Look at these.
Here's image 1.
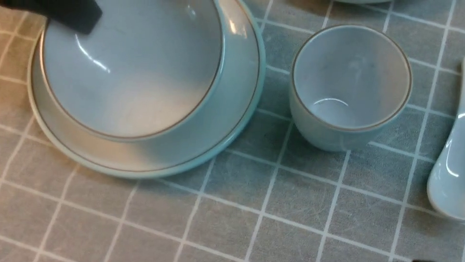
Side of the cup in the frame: right.
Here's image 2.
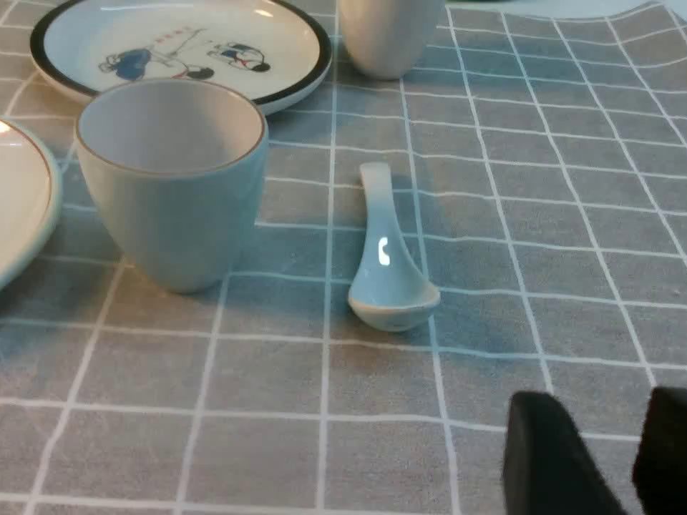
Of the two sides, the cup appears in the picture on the left.
